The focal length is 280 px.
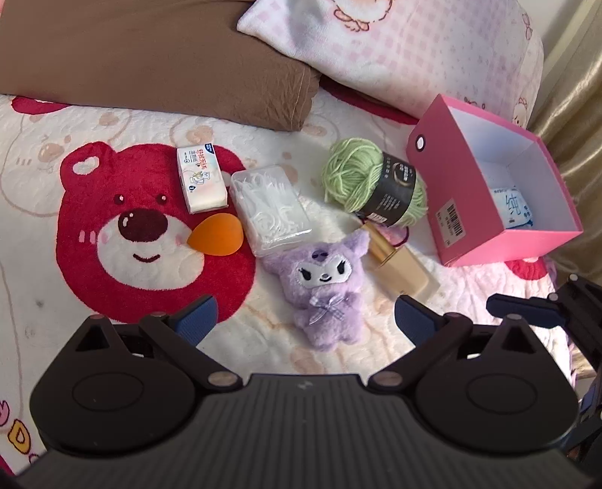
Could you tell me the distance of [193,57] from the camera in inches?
10.76

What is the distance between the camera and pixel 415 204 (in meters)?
0.278

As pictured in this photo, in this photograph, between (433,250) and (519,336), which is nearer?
(519,336)

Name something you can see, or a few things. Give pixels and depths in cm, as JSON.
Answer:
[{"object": "purple plush toy", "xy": [326, 292], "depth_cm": 23.3}, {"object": "gold cap", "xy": [379, 243], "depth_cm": 29.4}, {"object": "black label", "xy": [392, 190], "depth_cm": 27.2}, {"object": "quilt", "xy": [263, 339], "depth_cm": 23.4}]

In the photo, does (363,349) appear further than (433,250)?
No

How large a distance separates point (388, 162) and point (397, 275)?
0.117 metres

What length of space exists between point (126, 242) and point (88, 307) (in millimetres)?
75

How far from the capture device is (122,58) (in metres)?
0.251

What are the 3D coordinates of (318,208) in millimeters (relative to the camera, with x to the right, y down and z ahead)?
(17, -26, 313)

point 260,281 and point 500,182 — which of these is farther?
point 500,182

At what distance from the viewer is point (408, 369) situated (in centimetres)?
6.3

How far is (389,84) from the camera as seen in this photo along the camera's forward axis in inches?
13.80

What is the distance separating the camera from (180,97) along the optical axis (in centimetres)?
29.8

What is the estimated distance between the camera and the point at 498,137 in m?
0.375

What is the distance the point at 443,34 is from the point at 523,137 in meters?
0.231

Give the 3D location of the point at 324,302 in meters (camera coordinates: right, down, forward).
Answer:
(0.018, 0.060, 0.232)

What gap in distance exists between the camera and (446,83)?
0.378 metres

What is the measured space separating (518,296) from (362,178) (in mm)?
315
